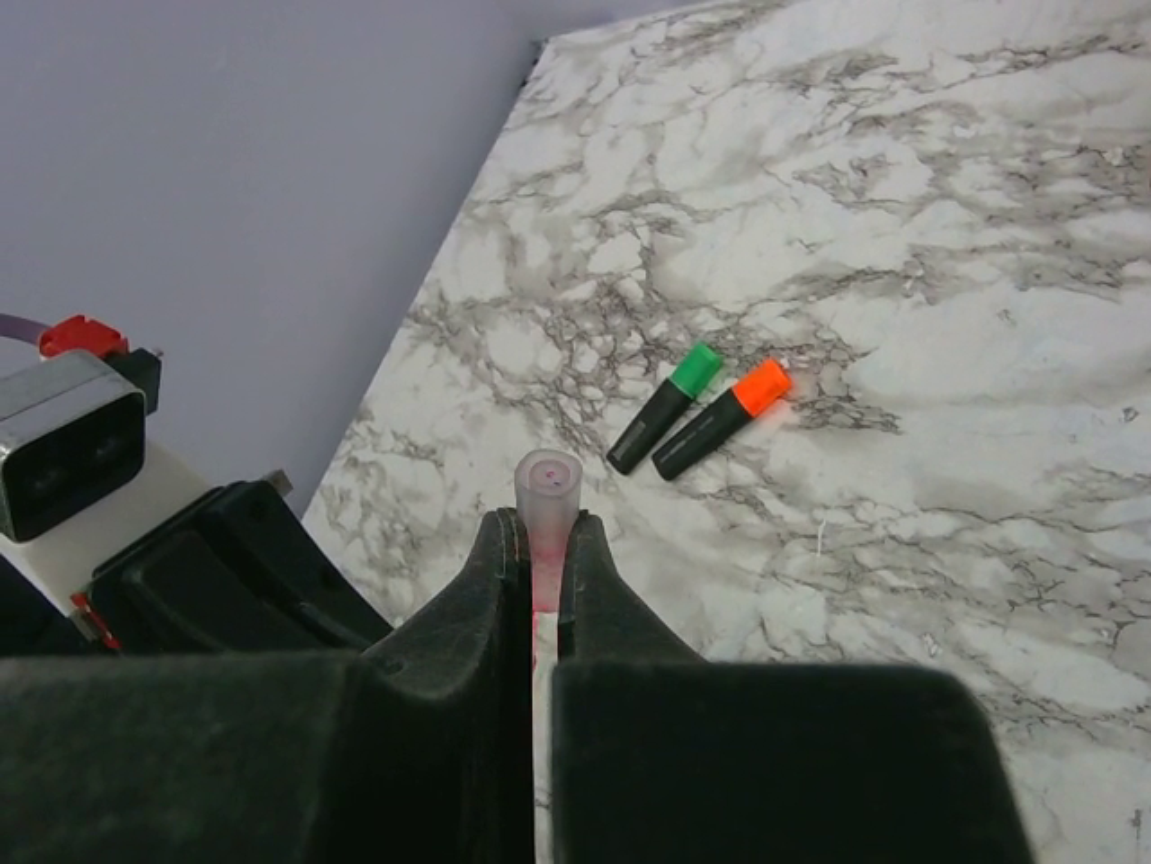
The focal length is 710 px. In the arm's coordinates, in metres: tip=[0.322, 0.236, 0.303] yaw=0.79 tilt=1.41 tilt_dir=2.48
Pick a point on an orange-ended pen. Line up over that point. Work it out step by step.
Orange-ended pen: at (745, 400)
Going straight down, the gripper lands at: (915, 695)
Gap right in the image ≈ -0.057 m
Gap up in the image ≈ 0.183 m
Image right, in the arm's axes = (cos(yaw), sin(yaw)) = (cos(0.79), sin(0.79)) = (0.704, 0.710)
Image up, in the arm's axes = (-sin(yaw), cos(yaw)) = (-0.710, 0.704)
Move = gap right × image right + gap up × image up = -0.057 × (0.704, 0.710) + 0.183 × (-0.710, 0.704) = (-0.170, 0.088) m
Target = tip + move = (0.322, 0.236) + (-0.170, 0.088) = (0.152, 0.324) m
Distance to move = √((-0.170)² + 0.088²) = 0.191 m
Already lined up (within 0.02 m)? 0.191 ≥ 0.02, so no
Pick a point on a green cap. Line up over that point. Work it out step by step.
Green cap: at (702, 364)
Going straight down, the gripper lands at: (915, 695)
Gap right in the image ≈ -0.085 m
Gap up in the image ≈ 0.222 m
Image right, in the arm's axes = (cos(yaw), sin(yaw)) = (cos(0.79), sin(0.79)) = (0.704, 0.710)
Image up, in the arm's axes = (-sin(yaw), cos(yaw)) = (-0.710, 0.704)
Move = gap right × image right + gap up × image up = -0.085 × (0.704, 0.710) + 0.222 × (-0.710, 0.704) = (-0.217, 0.096) m
Target = tip + move = (0.322, 0.236) + (-0.217, 0.096) = (0.105, 0.332) m
Distance to move = √((-0.217)² + 0.096²) = 0.237 m
Already lined up (within 0.02 m)? 0.237 ≥ 0.02, so no
